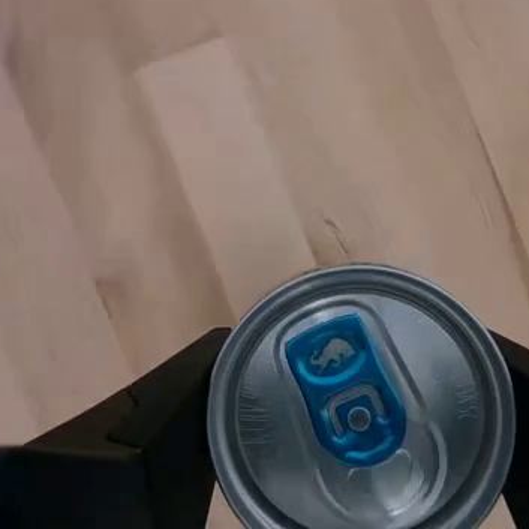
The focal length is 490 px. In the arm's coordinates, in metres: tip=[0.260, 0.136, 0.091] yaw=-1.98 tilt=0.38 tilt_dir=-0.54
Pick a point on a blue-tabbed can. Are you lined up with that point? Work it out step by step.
Blue-tabbed can: pixel (357, 394)
Spot straight below the gripper: (354, 344)
Offset right in the picture ≈ -0.004 m
Offset up in the picture ≈ -0.003 m
Picture right, in the arm's axes = (cos(yaw), sin(yaw)) = (cos(-1.98), sin(-1.98)) = (-0.398, -0.917)
Picture up, in the arm's axes = (-sin(yaw), cos(yaw)) = (0.917, -0.398)
Move = offset right * picture right + offset up * picture up = -0.004 * (-0.398, -0.917) + (-0.003) * (0.917, -0.398) = (-0.001, 0.005) m
Target = tip + move = (0.260, 0.136) + (-0.001, 0.005) = (0.259, 0.141) m
Length of the move = sqrt((-0.001)^2 + 0.005^2) = 0.005 m
Lined up (within 0.02 m)? 0.005 < 0.02, so yes
